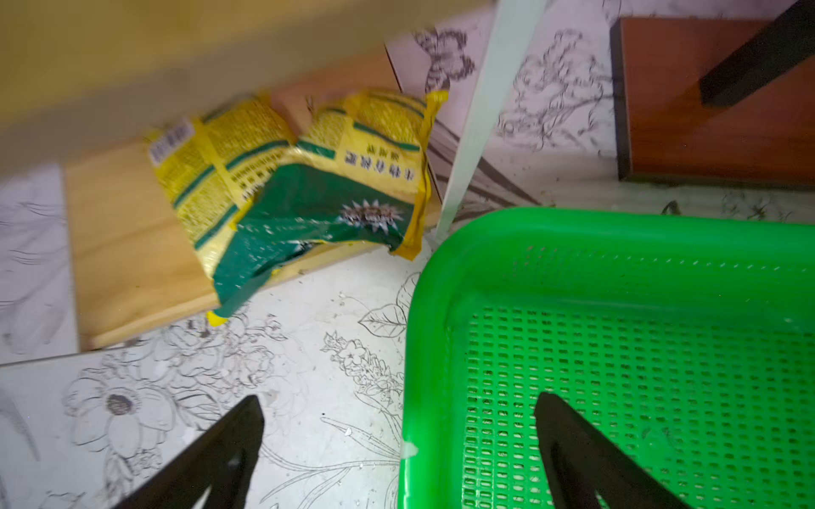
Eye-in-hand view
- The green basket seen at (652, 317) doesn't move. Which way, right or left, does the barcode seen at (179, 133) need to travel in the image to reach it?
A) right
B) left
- A
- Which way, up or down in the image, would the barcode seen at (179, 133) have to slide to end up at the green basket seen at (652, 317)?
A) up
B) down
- B
